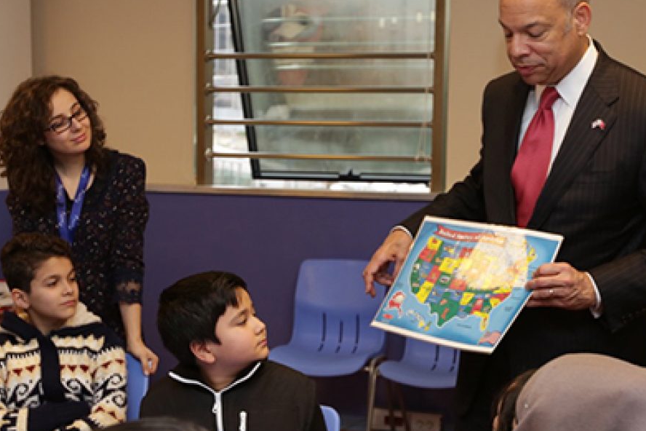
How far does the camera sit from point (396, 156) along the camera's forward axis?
4372mm

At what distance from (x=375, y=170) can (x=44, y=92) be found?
2.34m

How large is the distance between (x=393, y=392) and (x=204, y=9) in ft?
7.29

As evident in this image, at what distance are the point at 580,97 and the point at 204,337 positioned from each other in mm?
1037

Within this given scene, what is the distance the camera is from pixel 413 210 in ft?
13.7

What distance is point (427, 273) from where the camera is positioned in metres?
2.00

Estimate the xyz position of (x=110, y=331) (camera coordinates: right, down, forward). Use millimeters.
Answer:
(-589, 323, 2419)

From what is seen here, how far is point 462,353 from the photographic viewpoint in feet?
6.69

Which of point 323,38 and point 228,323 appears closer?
point 228,323

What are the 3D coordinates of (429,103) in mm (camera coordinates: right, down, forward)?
(555, -585, 4468)

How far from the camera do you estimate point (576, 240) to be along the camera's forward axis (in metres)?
1.92

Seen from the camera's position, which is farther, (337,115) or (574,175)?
(337,115)

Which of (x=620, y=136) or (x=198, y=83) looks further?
(x=198, y=83)

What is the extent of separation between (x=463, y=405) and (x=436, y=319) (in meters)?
0.28

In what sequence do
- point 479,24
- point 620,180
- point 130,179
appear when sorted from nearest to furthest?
point 620,180, point 130,179, point 479,24

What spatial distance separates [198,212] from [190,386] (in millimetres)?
2625

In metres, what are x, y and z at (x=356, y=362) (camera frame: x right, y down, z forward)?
(0.15, 0.65, 3.82)

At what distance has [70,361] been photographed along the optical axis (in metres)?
2.34

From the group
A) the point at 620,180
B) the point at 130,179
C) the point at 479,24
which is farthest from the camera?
the point at 479,24

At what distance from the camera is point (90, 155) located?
2694mm

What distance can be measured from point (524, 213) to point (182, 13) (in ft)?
10.0

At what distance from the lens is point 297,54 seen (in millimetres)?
4419

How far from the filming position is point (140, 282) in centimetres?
271
